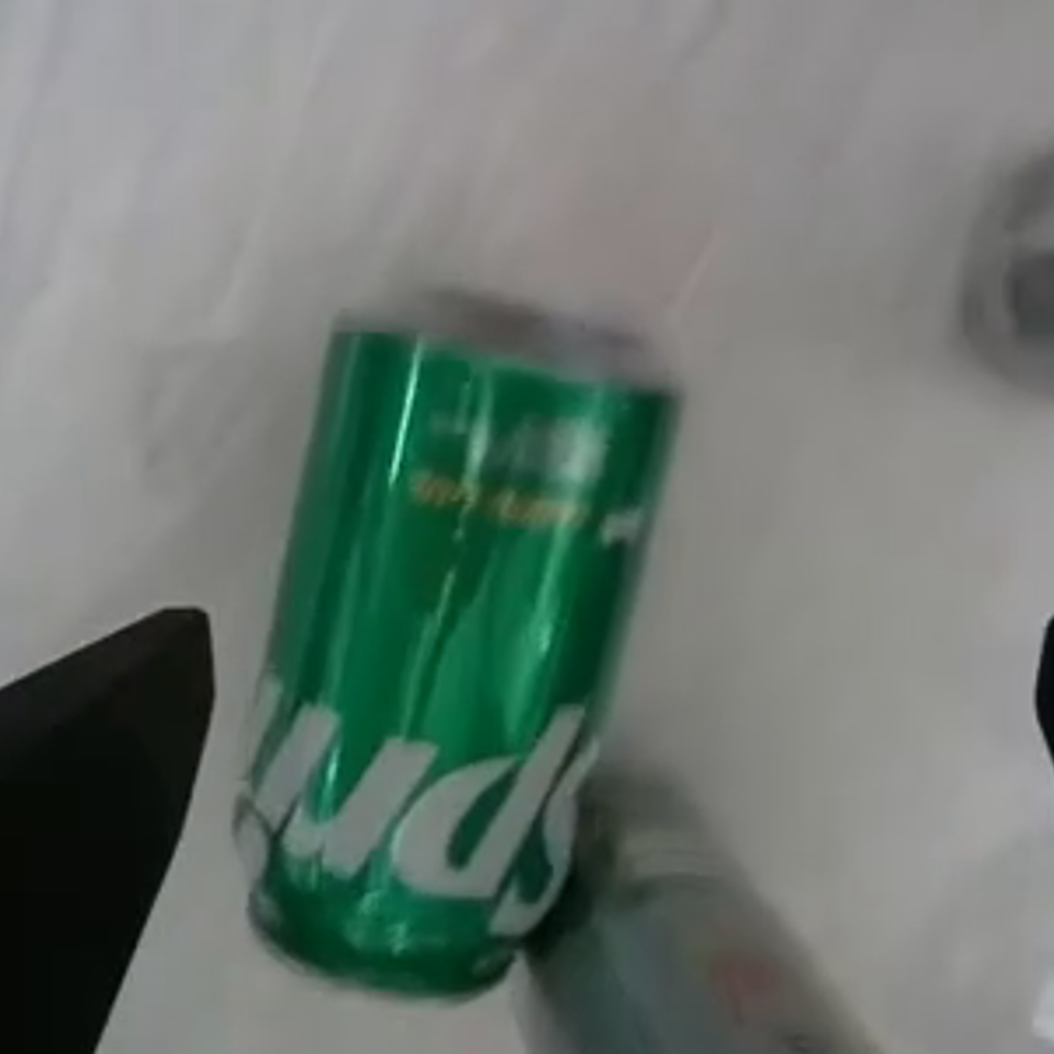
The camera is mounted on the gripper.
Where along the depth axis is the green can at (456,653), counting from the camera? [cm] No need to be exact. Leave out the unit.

18

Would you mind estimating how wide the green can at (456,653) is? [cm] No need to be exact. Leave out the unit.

6

